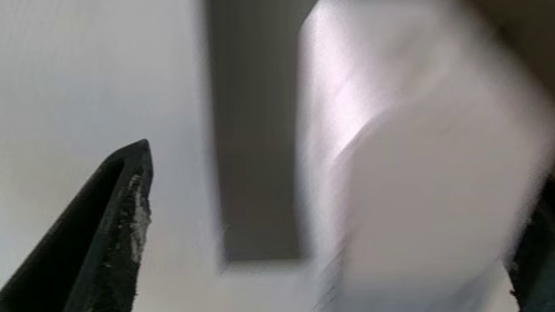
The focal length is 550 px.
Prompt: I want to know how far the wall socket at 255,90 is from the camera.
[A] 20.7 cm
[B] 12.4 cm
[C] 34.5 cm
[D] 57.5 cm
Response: B

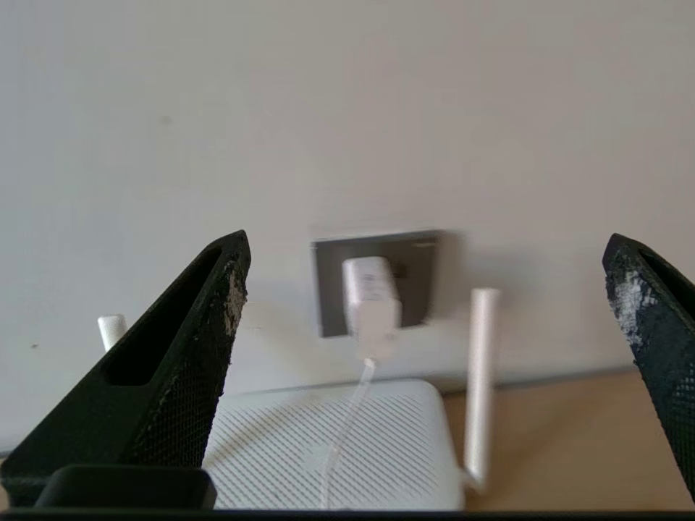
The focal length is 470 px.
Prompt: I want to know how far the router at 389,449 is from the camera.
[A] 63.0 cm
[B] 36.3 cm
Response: B

